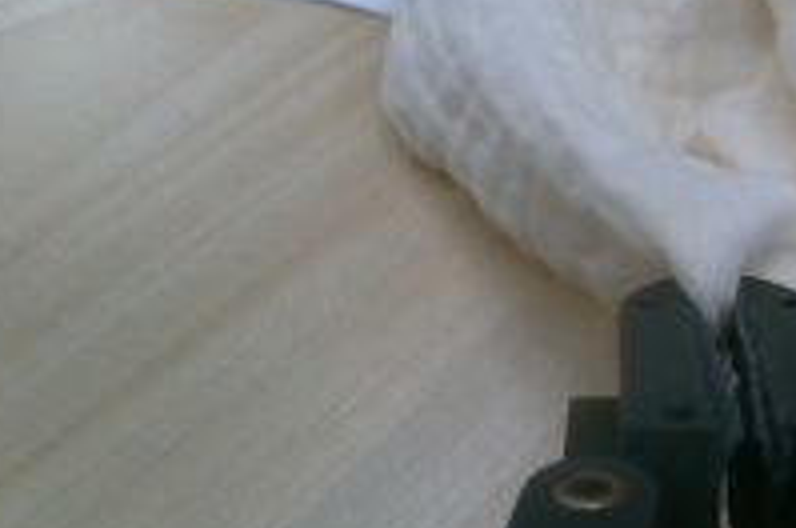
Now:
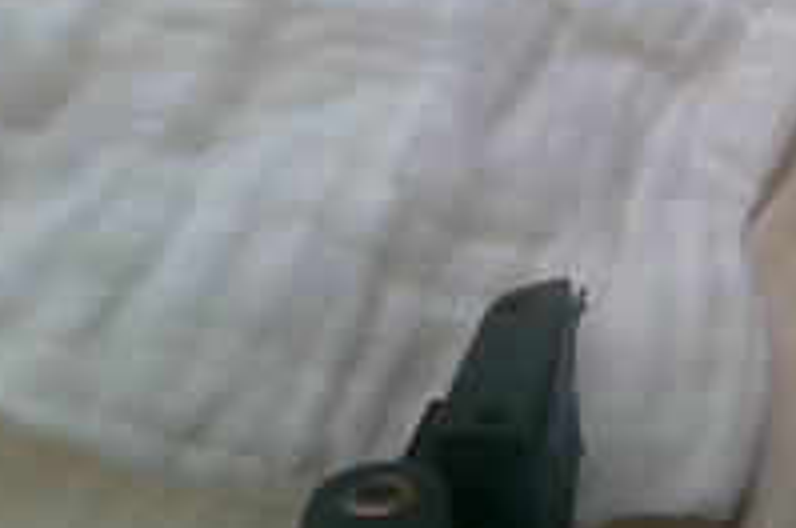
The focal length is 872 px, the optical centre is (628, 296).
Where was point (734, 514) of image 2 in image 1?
moved
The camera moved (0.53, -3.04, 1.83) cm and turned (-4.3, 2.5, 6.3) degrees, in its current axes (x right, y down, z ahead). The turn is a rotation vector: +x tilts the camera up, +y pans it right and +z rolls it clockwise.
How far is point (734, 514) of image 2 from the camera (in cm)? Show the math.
Match in image 1: it moved, so can't triangulate
Depth ≈ 12.0 cm
